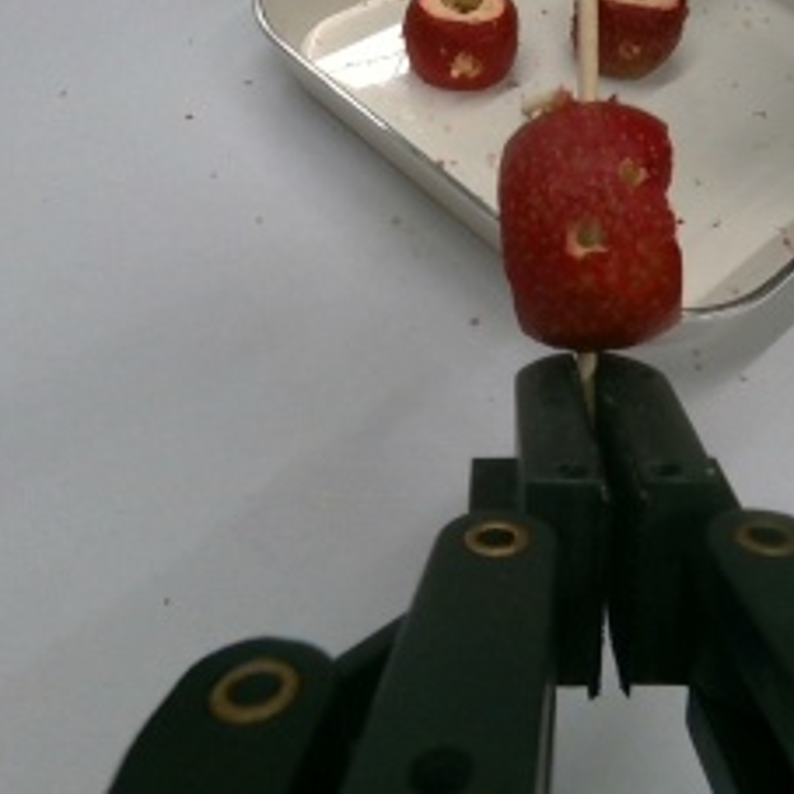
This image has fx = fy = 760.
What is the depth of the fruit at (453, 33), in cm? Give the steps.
Real size ≈ 2.8 cm
Endpoints: (403, 33), (515, 33)
Apparent size = 515 − 403 = 112 px
Depth = focal length × real size / apparent size = 760 × 2.8 / 112 = 19.0 cm
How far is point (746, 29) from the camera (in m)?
0.222
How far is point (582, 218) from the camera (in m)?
0.083
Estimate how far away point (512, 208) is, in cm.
8.7
